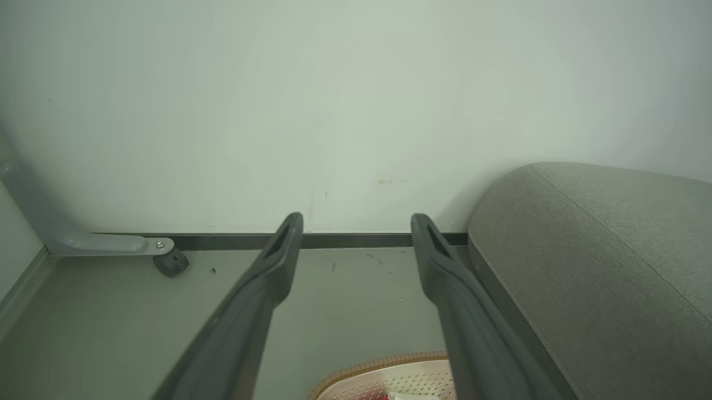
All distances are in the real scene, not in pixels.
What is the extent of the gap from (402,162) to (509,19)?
0.32 m

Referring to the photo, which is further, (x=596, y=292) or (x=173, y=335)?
(x=173, y=335)

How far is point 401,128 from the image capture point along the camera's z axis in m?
0.56

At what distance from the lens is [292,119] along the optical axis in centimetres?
49.8

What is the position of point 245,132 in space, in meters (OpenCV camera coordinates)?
(-0.211, -0.150, 0.495)

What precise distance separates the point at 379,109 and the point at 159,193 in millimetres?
477

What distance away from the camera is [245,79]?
0.44 m

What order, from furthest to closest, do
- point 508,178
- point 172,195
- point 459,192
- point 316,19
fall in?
point 459,192 → point 508,178 → point 172,195 → point 316,19

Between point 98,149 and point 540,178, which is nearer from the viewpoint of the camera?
point 98,149

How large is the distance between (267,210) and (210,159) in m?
0.17

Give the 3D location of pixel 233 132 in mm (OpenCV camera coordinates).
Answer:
(-230, -149, 491)

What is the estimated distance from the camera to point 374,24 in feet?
1.38

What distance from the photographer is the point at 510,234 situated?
587 mm

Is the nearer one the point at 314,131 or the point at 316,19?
the point at 316,19

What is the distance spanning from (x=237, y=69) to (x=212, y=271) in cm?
44.4

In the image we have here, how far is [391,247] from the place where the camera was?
809mm

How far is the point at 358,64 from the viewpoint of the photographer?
457mm

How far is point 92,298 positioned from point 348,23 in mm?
710

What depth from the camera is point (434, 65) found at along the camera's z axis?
48.3 cm

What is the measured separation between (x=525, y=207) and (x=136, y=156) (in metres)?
0.77

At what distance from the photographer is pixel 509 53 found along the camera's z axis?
49.2 centimetres

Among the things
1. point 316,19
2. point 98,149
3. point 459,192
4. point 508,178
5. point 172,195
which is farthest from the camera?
point 459,192

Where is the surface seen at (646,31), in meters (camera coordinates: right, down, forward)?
(0.586, -0.373, 0.502)
